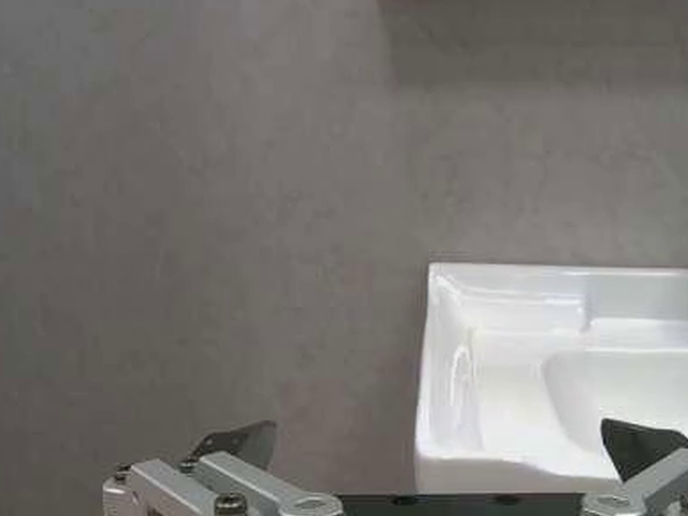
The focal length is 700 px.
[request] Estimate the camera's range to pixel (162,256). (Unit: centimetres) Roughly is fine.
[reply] roughly 103 centimetres
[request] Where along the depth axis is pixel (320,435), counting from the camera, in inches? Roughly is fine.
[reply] roughly 42 inches
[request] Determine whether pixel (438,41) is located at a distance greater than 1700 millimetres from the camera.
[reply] no
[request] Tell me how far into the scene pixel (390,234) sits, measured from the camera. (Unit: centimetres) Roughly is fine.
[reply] roughly 98 centimetres
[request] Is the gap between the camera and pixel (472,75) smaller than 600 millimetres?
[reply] no
